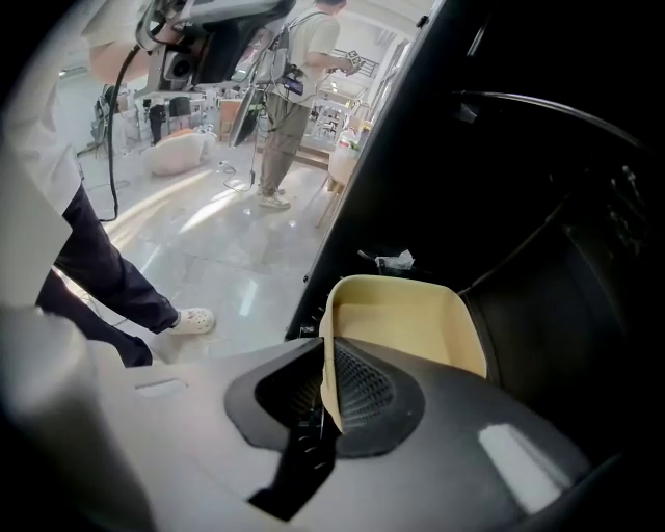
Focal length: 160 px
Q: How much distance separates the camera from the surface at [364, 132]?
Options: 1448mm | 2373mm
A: 1448mm
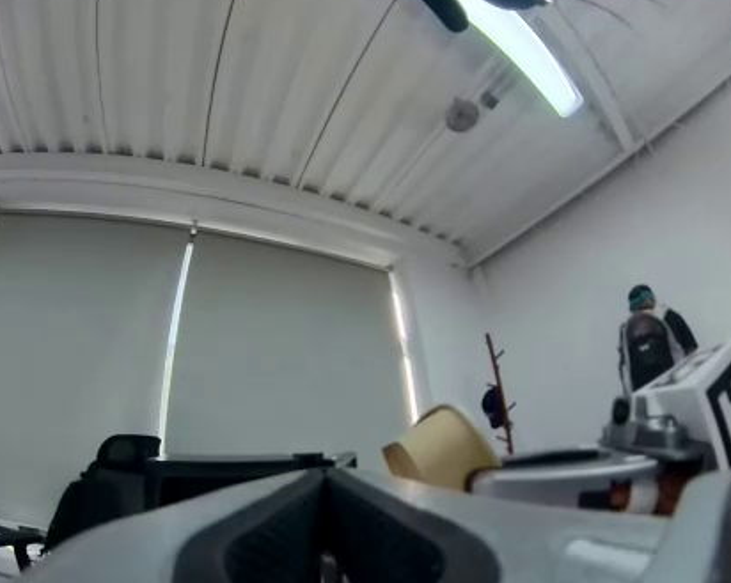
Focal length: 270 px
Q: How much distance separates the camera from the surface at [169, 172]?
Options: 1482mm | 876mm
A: 1482mm
